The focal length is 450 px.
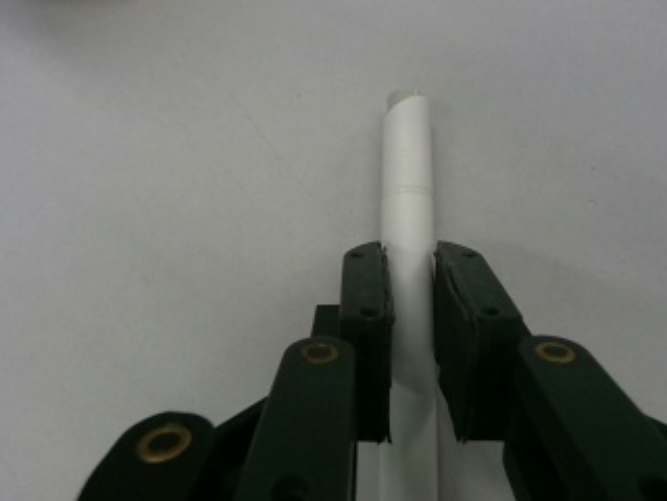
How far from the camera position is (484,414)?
2.82 inches

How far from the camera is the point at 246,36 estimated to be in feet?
0.475

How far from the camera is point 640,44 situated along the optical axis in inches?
4.71

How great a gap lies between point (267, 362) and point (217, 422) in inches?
0.74

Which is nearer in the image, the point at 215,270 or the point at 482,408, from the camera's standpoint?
the point at 482,408

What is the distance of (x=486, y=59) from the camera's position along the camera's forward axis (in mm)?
127

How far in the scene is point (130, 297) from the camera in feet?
0.418

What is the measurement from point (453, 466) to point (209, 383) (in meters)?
0.063

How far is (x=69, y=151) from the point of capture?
14.5 cm

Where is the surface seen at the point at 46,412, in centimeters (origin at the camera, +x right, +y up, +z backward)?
(-7.4, -4.2, -12.3)

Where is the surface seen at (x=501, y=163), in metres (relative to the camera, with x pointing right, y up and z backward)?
(0.045, 0.023, -0.118)

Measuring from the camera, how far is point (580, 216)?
110 millimetres

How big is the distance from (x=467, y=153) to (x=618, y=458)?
3.51 inches

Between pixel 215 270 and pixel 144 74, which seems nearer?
pixel 215 270

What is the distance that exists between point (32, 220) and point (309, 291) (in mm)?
88

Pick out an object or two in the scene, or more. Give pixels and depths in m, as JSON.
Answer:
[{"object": "white stick", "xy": [407, 209], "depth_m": 0.100}]

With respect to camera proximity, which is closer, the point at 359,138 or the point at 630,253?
the point at 630,253

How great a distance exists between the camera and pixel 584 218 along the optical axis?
11.0 centimetres
